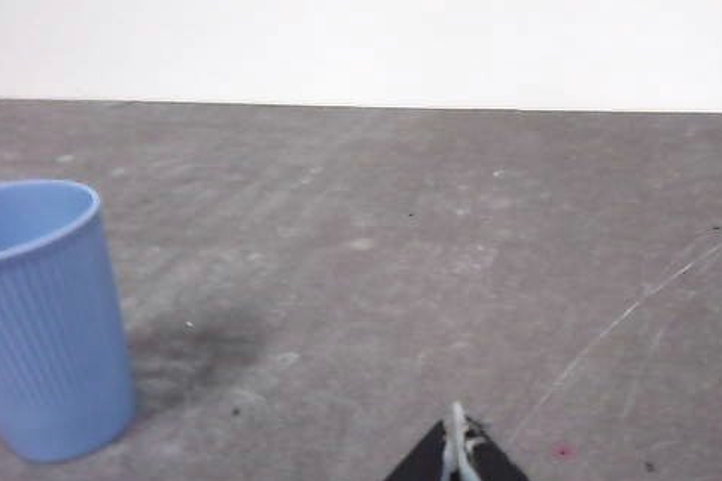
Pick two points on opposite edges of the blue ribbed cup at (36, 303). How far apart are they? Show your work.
Actual size ≈ 12.5 cm
Edges: (15, 182), (63, 459)
Size in pixels = √((63 - 15)² + (459 - 182)²) = 281 px
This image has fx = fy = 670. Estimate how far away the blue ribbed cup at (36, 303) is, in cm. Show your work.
Depth = focal length · actual size / size in pixels = 670 · 12.5 / 281 = 29.8 cm
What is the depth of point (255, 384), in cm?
34.4
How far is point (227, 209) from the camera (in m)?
0.53
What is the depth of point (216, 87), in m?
0.76
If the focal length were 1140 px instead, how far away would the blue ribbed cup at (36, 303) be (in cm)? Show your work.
Depth = focal length · actual size / size in pixels = 1140 · 12.5 / 281 = 50.7 cm
